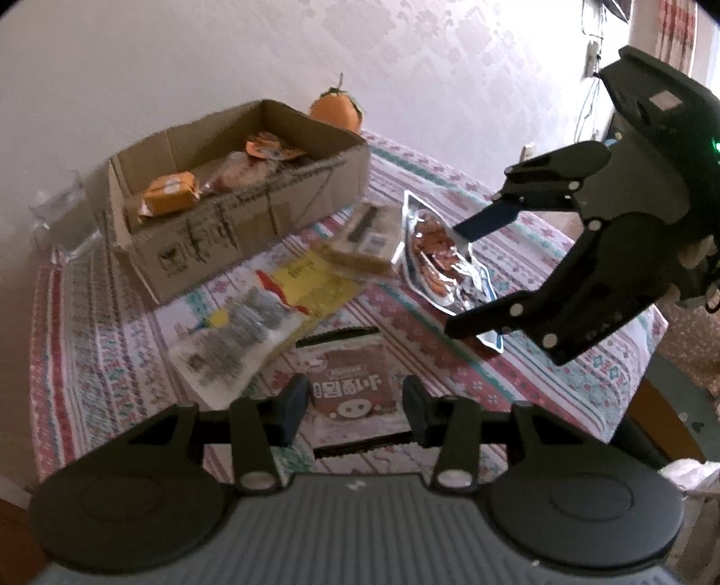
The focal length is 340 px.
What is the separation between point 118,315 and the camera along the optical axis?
25.8 centimetres

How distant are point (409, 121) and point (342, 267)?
1.809 feet

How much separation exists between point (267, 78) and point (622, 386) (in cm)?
58.4

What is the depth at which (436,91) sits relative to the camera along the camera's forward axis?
64.1 centimetres

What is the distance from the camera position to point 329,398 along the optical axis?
162 millimetres

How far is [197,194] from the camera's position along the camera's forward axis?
12.74 inches

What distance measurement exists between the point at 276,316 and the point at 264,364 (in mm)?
36

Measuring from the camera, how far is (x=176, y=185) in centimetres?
31.2

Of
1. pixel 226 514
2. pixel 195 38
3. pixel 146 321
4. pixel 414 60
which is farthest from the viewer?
pixel 414 60

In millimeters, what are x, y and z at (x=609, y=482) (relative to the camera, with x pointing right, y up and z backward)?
(51, -36, -45)

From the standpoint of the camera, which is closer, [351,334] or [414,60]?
[351,334]

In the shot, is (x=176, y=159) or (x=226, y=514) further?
(x=176, y=159)

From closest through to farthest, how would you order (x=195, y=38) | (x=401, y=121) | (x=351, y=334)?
1. (x=351, y=334)
2. (x=195, y=38)
3. (x=401, y=121)

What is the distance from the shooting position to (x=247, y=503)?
0.162 ft

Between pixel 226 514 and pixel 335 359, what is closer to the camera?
pixel 226 514

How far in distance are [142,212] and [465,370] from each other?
345mm

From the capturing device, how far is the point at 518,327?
15.4 cm

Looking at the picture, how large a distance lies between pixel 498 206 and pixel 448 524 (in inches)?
8.35

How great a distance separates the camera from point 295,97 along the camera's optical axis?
47.0 cm

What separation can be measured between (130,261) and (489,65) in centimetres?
92.8

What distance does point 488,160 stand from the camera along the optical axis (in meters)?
0.950

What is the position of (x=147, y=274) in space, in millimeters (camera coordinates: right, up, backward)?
(-168, 23, -233)

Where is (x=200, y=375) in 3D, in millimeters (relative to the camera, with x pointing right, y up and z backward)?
(-105, -49, -206)
